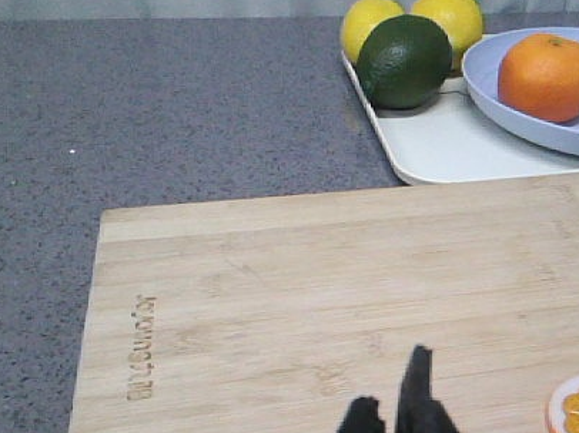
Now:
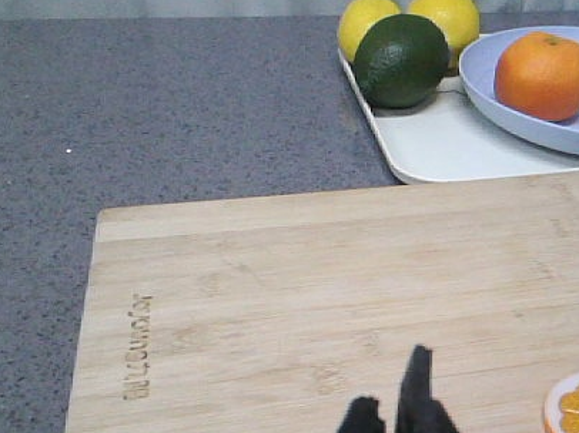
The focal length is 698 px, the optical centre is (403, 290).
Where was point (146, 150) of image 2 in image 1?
[149, 150]
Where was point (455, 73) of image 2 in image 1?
[458, 74]
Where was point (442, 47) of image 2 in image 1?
[445, 48]
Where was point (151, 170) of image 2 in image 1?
[155, 170]
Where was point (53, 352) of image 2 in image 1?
[57, 353]
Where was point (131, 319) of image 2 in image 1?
[135, 320]
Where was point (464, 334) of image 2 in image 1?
[467, 335]
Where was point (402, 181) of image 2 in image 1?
[405, 182]
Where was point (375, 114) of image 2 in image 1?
[378, 115]
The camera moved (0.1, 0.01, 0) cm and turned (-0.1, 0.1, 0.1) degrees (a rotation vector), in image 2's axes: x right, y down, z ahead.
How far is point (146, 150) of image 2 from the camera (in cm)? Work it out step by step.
In image 1: (149, 150)
Lens distortion: small
With the camera's turn undone = (149, 150) rotated by (0.1, -0.1, -0.1) degrees = (147, 149)
Shift in x = 147 - 146 = 1 px, too small to triangulate
Depth ≈ 49.5 cm
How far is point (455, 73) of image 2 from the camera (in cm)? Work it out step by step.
In image 1: (458, 74)
Lens distortion: small
With the camera's turn undone = (458, 74) rotated by (0.1, -0.1, -0.1) degrees = (456, 73)
Shift in x = 456 - 455 = 1 px, too small to triangulate
Depth ≈ 62.5 cm
